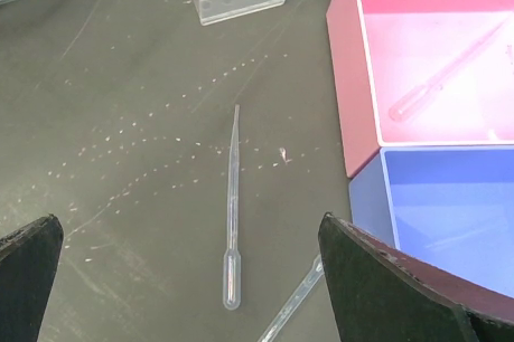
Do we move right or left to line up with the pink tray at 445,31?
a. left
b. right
b
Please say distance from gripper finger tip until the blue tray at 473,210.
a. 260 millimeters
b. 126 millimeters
a
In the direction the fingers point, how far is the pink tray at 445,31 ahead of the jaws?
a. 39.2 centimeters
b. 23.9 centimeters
b
